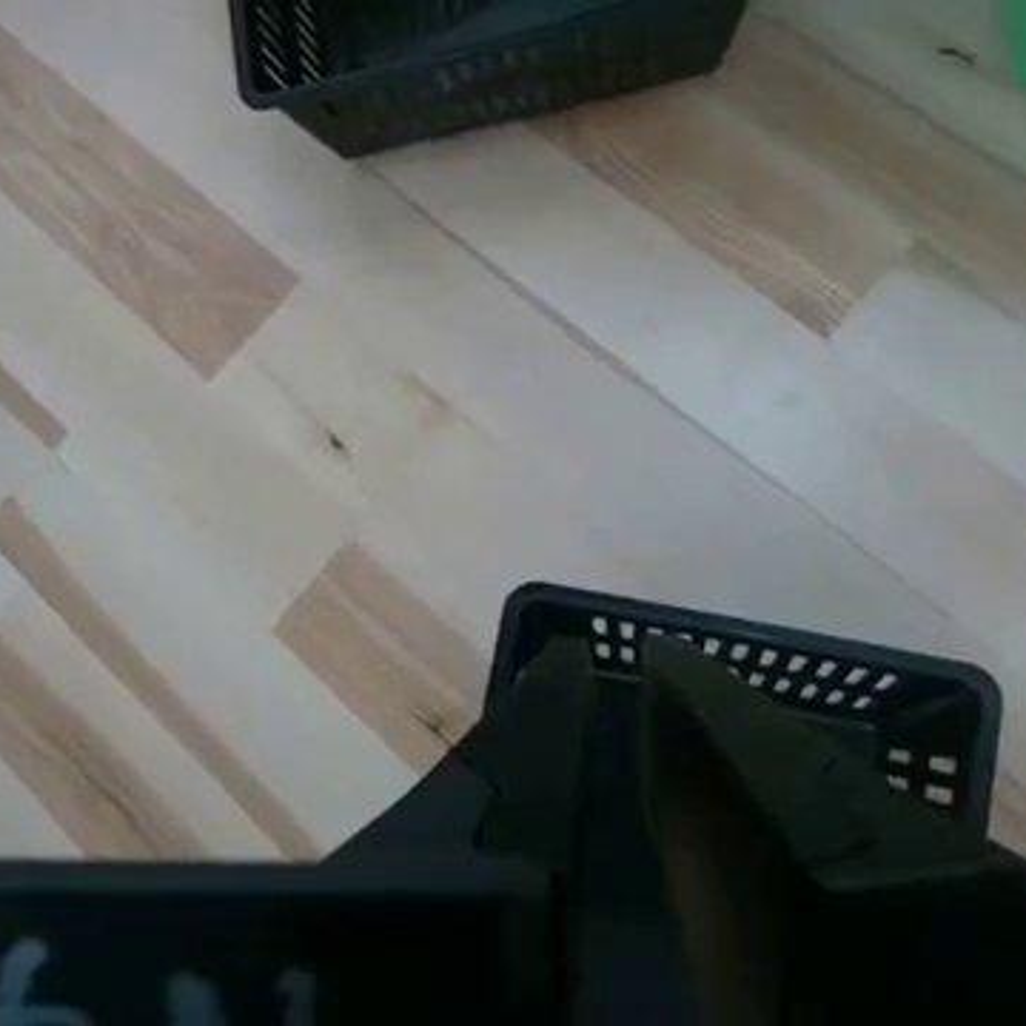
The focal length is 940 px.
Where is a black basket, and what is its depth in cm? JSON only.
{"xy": [391, 72], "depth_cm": 25.8}
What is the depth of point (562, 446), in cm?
28.2
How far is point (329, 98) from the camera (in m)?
0.264
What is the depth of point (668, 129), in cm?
30.0
